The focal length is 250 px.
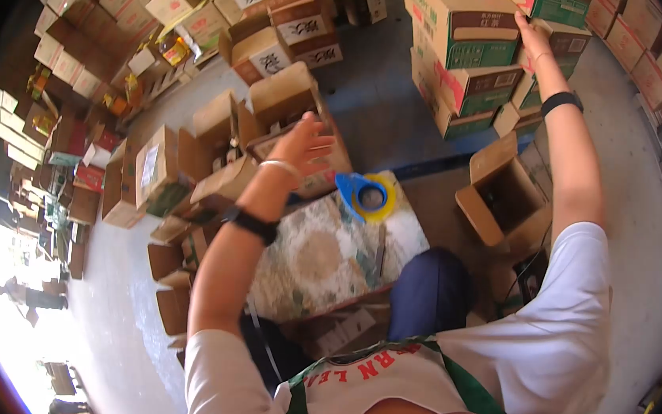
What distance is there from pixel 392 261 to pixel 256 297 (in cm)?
42.9

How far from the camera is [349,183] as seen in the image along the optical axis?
0.66 metres

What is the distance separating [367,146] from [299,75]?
37.9cm

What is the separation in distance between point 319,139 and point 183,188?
502 mm

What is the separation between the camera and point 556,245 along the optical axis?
0.18 m

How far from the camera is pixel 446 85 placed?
0.56m

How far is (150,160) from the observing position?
24.61 inches

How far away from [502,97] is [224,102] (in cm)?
79.4

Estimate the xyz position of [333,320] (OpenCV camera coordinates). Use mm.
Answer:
(7, 419, 833)

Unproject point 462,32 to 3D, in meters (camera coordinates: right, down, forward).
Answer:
(0.246, -0.330, 0.325)

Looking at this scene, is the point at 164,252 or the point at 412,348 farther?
the point at 164,252

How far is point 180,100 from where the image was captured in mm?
1522

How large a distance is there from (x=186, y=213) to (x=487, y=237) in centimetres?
87.6

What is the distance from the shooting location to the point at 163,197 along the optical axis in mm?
610

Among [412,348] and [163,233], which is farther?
[163,233]

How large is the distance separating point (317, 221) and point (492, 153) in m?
0.52

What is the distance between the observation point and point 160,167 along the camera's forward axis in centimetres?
59.2

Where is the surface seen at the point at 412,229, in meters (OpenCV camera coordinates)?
(0.219, 0.061, 0.635)

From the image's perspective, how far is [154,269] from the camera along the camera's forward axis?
2.226 feet

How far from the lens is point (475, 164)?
508mm
